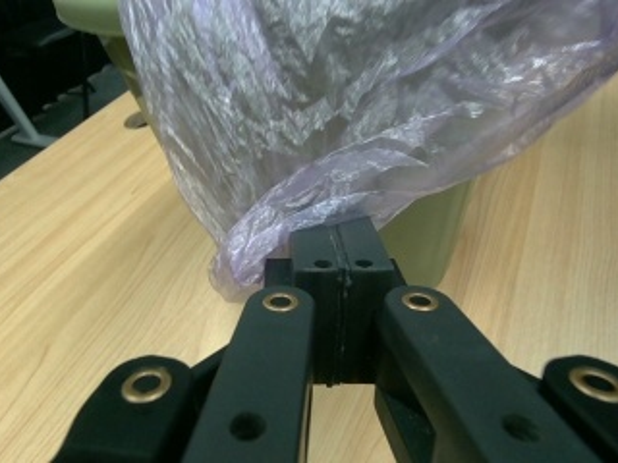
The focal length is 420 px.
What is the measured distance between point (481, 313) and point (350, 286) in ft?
0.654

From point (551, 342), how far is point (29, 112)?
2.399m

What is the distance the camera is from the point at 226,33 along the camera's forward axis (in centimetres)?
13.1

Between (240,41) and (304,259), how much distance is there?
3.34 inches

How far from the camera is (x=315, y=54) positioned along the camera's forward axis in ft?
0.431

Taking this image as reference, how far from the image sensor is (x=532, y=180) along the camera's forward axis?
33.4 centimetres

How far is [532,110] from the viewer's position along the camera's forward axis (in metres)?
0.110

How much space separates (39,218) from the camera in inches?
15.22

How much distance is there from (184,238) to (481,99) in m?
0.276

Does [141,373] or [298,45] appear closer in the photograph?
[141,373]

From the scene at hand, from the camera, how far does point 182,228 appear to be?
1.148ft

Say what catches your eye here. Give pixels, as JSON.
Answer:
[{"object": "purple film", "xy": [346, 116]}]

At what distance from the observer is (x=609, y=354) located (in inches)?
9.04

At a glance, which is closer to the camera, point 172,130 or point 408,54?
point 408,54

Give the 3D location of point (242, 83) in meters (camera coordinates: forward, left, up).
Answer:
(0.138, 0.022, 0.049)

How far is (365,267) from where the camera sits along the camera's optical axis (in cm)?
8.9

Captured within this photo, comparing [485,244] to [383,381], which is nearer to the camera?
[383,381]

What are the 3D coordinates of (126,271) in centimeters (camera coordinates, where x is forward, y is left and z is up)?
(32.2, 14.3, -3.1)
